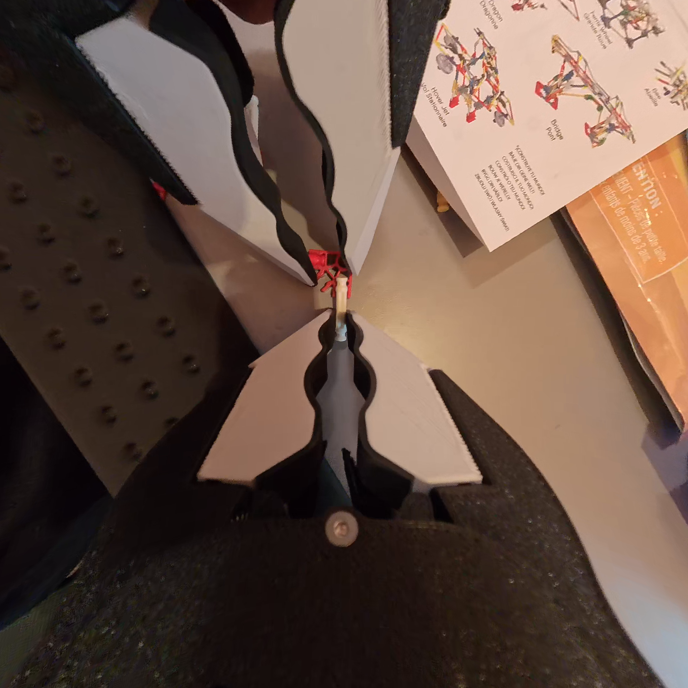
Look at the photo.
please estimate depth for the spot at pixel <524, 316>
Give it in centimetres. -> Approx. 16.2cm
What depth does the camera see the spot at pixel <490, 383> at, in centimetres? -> Approx. 16.3cm
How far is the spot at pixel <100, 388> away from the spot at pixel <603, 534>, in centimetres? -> Approx. 28.5cm
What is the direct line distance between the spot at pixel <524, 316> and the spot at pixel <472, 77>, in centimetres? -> Approx. 11.9cm
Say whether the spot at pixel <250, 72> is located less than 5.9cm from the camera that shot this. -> No
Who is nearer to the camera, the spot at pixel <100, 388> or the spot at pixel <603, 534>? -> The spot at pixel <100, 388>
